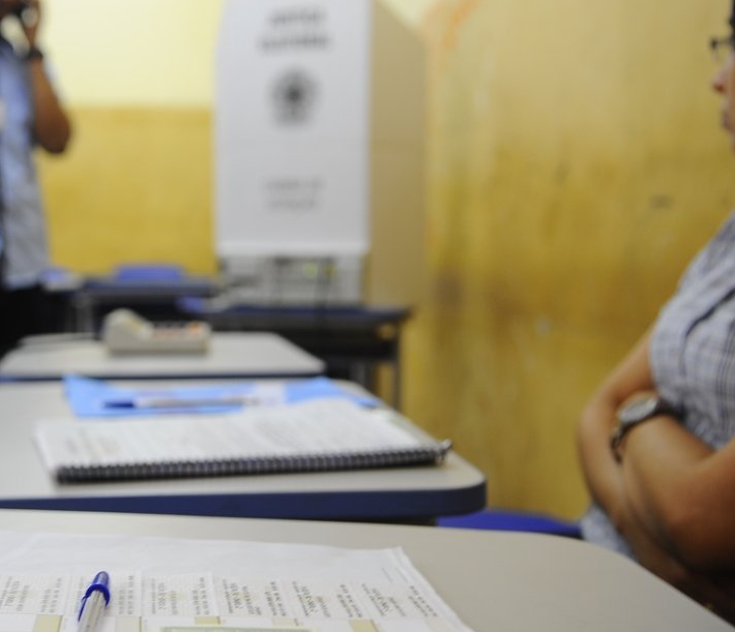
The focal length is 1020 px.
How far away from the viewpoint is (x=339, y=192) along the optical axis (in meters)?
2.94

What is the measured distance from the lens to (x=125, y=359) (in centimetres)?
184

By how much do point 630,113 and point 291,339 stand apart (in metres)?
1.24

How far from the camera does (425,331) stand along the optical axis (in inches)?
153

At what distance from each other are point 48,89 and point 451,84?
55.0 inches

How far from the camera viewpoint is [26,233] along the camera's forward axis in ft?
8.16

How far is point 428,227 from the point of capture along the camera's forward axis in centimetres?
377

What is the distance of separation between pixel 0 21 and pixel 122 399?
1728mm

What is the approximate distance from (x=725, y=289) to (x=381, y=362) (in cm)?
180

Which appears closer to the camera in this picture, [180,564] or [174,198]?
[180,564]

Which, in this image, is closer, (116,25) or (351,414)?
(351,414)

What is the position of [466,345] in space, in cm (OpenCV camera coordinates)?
(32, 10, 335)

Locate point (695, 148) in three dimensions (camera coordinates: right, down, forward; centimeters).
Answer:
(59, -30, 183)

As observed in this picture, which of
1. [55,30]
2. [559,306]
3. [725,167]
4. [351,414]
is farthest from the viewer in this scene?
[55,30]

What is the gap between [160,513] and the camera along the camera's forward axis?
900 mm

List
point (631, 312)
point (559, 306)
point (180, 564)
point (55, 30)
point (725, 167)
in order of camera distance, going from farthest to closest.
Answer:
point (55, 30) > point (559, 306) > point (631, 312) > point (725, 167) > point (180, 564)

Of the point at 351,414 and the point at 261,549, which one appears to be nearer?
the point at 261,549

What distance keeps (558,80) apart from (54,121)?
4.20 ft

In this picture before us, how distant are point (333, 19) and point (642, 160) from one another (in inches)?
48.2

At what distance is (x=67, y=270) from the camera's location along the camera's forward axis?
226 inches

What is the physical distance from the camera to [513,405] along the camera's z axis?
2882 mm

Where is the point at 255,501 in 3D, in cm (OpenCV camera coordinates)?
(-10, 16, 90)

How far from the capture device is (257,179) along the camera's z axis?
3.00 metres
